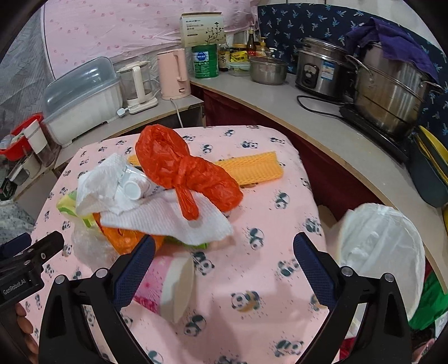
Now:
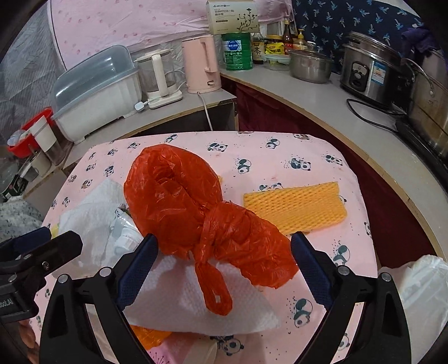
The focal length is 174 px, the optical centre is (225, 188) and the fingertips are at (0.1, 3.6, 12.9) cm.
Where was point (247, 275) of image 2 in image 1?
[207, 196]
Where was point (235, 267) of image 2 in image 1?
[200, 192]
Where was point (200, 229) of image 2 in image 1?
[178, 166]
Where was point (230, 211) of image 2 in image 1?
[195, 158]
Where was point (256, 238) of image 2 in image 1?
[209, 172]
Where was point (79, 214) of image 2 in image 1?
[96, 172]
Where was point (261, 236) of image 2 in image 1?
[213, 170]
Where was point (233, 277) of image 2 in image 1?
[199, 198]
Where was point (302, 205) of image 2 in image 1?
[248, 168]
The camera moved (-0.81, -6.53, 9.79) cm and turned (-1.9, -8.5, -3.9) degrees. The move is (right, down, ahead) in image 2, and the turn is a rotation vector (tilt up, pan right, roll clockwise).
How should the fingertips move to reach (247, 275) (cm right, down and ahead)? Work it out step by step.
Match in image 1: (207, 196)
Lens distortion: too large to triangulate
Estimated depth ≈ 11.9 cm
Right of the camera ≈ 1.7 cm
Down from the camera ≈ 6.6 cm
Offset = (right, down, depth) - fingertips = (1.7, 6.6, 11.9) - (0.1, 3.6, 12.9) = (1.6, 3.0, -1.0) cm
Is that point where the fingertips would close? no
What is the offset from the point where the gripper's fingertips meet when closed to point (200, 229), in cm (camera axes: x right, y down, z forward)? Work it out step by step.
Match in image 1: (178, 166)
Lens distortion: small
Corrected for the turn = (178, 166) rotated by (1.9, 8.5, 3.9) degrees = (206, 159)
Shift in y = 159 - 229 = -70 px
Pixels from centre = 159 - 188 = -29 px
Depth = (focal length × move down - pixels from centre × move ahead) / shift = (174 × (-6.53) - (-29) × 9.79) / (-70) = (-1136.22 - (-283.91)) / (-70) = -852.31 / (-70) = 12.2 cm
Right of the camera = (x - centre x) × depth / focal length = (200 - 225) × 12.2 / 174 = -1.8 cm
Down from the camera = (y - centre y) × depth / focal length = (229 - 188) × 12.2 / 174 = 2.9 cm
Offset = (right, down, depth) - fingertips = (-1.8, 2.9, 12.2) - (0.1, 3.6, 12.9) = (-1.9, -0.7, -0.7) cm
Is that point where the fingertips would close? yes
